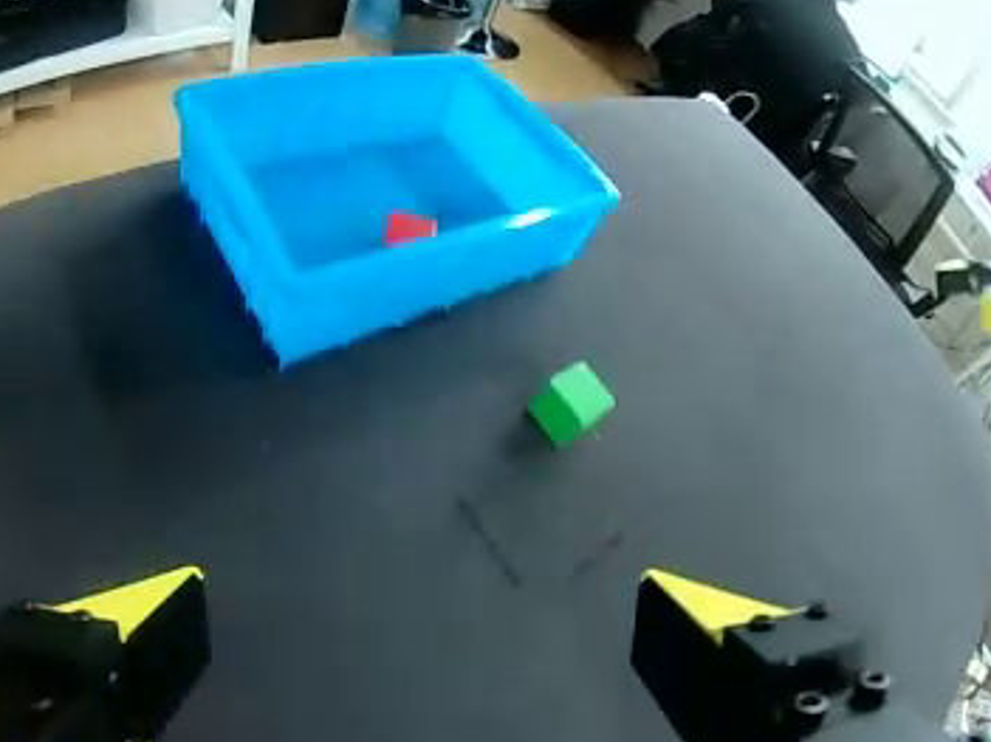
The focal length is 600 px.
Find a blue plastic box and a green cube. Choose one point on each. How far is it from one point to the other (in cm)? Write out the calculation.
Blue plastic box: at (300, 159), depth: about 38.3 cm
Green cube: at (577, 399), depth: about 30.1 cm
Difference in the image plane: about 22.6 cm
Depth difference = 38.3 - 30.1 = 8.2 cm
Distance = sqrt(difference in the image plane^2 + depth difference^2) = sqrt(22.6^2 + 8.2^2) = 24.0 cm
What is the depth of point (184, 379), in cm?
28.1
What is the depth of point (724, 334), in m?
0.41
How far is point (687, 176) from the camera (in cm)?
54.4
